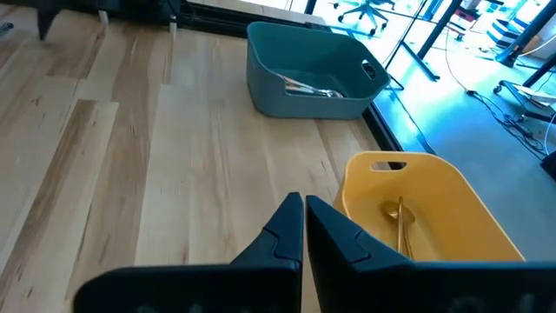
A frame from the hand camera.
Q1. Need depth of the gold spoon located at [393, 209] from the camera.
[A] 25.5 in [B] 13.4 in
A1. [B] 13.4 in

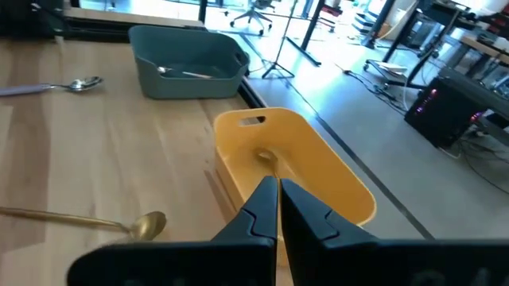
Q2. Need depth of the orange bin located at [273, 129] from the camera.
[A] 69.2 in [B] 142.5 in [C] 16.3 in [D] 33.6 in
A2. [C] 16.3 in

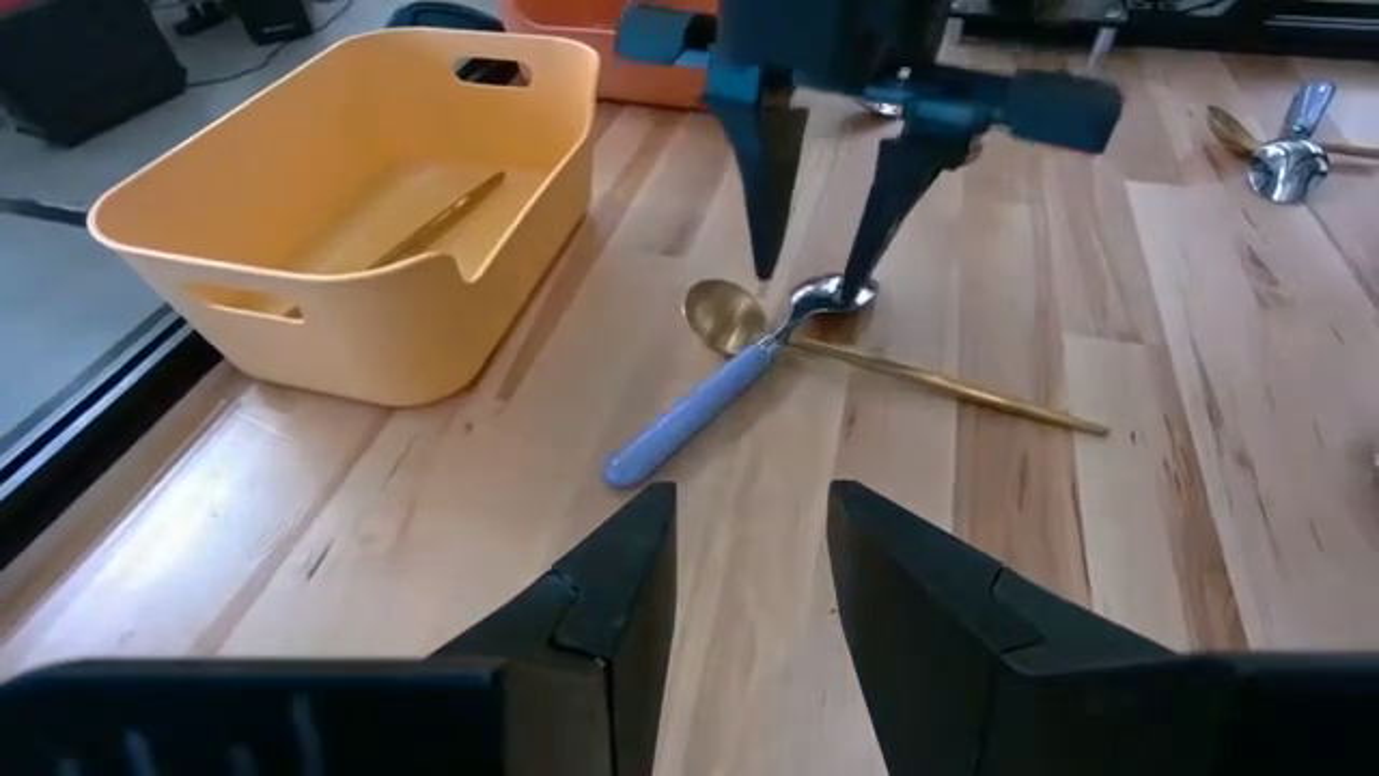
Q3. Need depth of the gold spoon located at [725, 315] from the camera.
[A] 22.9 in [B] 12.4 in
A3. [B] 12.4 in

